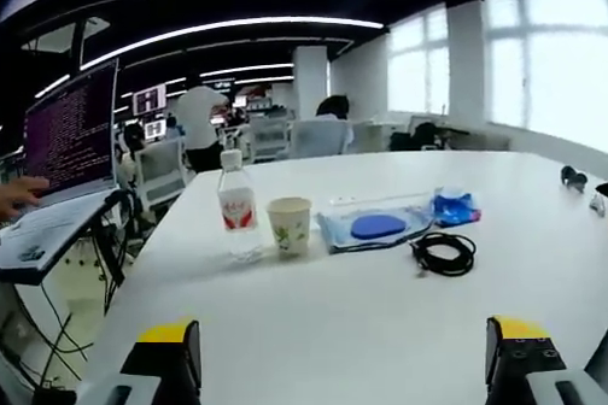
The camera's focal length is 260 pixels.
[request] From the camera's view, compared with the blue packet, is the paper cup right or left?
[reply] left
[request] width of the paper cup less than 3 cm? (Y/N)
[reply] N
[request] i want the blue disc at (375, 226) where the blue packet at (452, 207) is. how far left/right, up/down and forward/back in camera terms? Use cm. Count left and up and forward as positive.
[reply] (-18.8, +3.7, +5.4)
